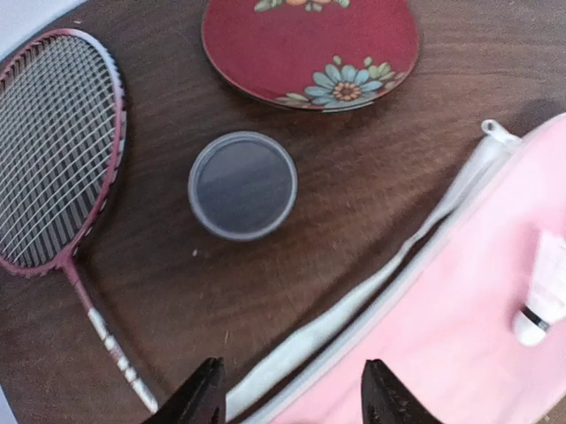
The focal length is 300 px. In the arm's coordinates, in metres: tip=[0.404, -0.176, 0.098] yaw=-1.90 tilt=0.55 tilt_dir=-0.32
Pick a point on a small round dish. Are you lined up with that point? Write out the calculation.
Small round dish: pixel (242, 178)
Going straight down, the gripper lands at: (294, 324)
Offset right in the image ≈ -0.033 m
Offset up in the image ≈ 0.090 m
Image right, in the arm's axes = (cos(yaw), sin(yaw)) = (cos(-1.90), sin(-1.90)) = (-0.323, -0.946)
Image up, in the arm's axes = (-sin(yaw), cos(yaw)) = (0.946, -0.323)
Move = offset right * image right + offset up * image up = -0.033 * (-0.323, -0.946) + 0.090 * (0.946, -0.323) = (0.096, 0.002) m
Goal = tip + move = (0.404, -0.176) + (0.096, 0.002) = (0.500, -0.174) m
Distance to move = sqrt(0.096^2 + 0.002^2) = 0.096 m
Lined up (within 0.02 m)? 0.096 >= 0.02, so no
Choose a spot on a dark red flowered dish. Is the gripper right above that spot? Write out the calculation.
Dark red flowered dish: pixel (319, 55)
Going straight down, the gripper lands at: (294, 324)
Offset right in the image ≈ 0.016 m
Offset up in the image ≈ 0.178 m
Image right, in the arm's axes = (cos(yaw), sin(yaw)) = (cos(-1.90), sin(-1.90)) = (-0.323, -0.946)
Image up, in the arm's axes = (-sin(yaw), cos(yaw)) = (0.946, -0.323)
Move = offset right * image right + offset up * image up = 0.016 * (-0.323, -0.946) + 0.178 * (0.946, -0.323) = (0.163, -0.073) m
Goal = tip + move = (0.404, -0.176) + (0.163, -0.073) = (0.567, -0.249) m
Distance to move = sqrt(0.163^2 + (-0.073)^2) = 0.179 m
Lined up (within 0.02 m)? 0.179 >= 0.02, so no
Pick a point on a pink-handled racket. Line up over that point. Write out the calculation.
Pink-handled racket: pixel (62, 92)
Going straight down, the gripper lands at: (294, 324)
Offset right in the image ≈ -0.197 m
Offset up in the image ≈ 0.172 m
Image right, in the arm's axes = (cos(yaw), sin(yaw)) = (cos(-1.90), sin(-1.90)) = (-0.323, -0.946)
Image up, in the arm's axes = (-sin(yaw), cos(yaw)) = (0.946, -0.323)
Move = offset right * image right + offset up * image up = -0.197 * (-0.323, -0.946) + 0.172 * (0.946, -0.323) = (0.226, 0.131) m
Goal = tip + move = (0.404, -0.176) + (0.226, 0.131) = (0.630, -0.045) m
Distance to move = sqrt(0.226^2 + 0.131^2) = 0.261 m
Lined up already (within 0.02 m)? 0.261 >= 0.02, so no
